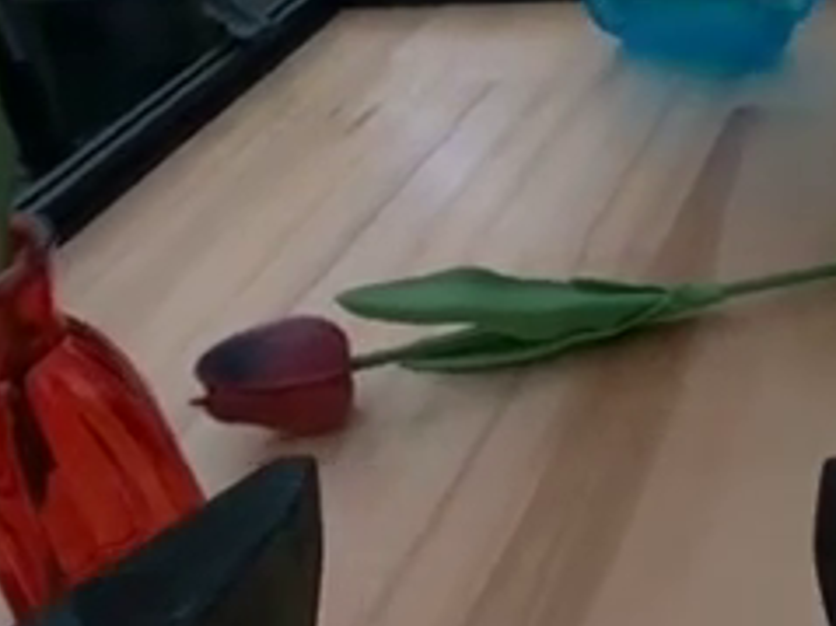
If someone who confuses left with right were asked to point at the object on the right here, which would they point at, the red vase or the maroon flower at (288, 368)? The red vase.
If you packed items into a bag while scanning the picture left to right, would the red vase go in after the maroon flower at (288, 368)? No.
